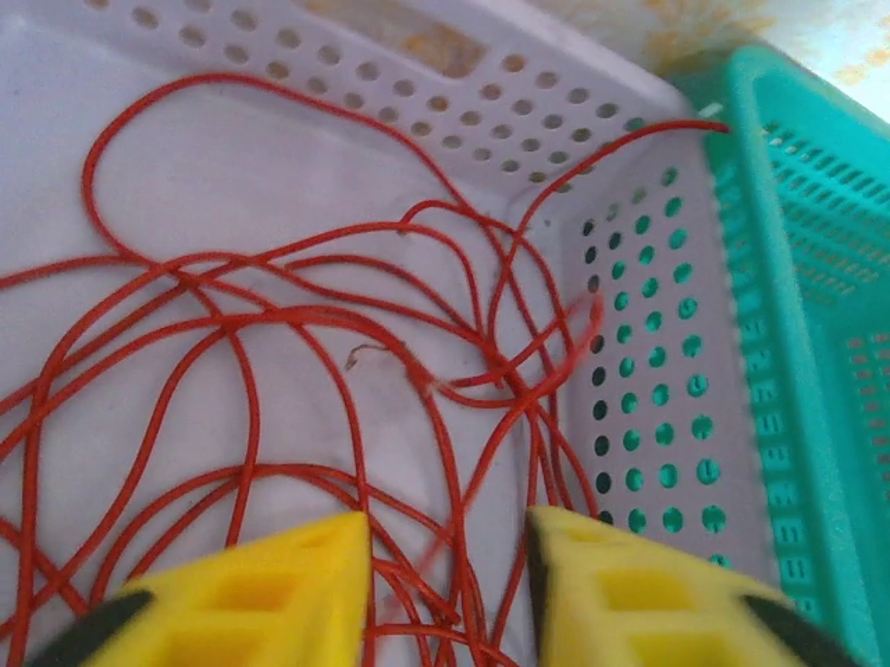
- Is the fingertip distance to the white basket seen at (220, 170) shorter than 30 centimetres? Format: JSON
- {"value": true}
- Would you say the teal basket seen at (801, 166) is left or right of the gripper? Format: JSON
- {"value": "right"}
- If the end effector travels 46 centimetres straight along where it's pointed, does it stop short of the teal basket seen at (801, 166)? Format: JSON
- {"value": false}
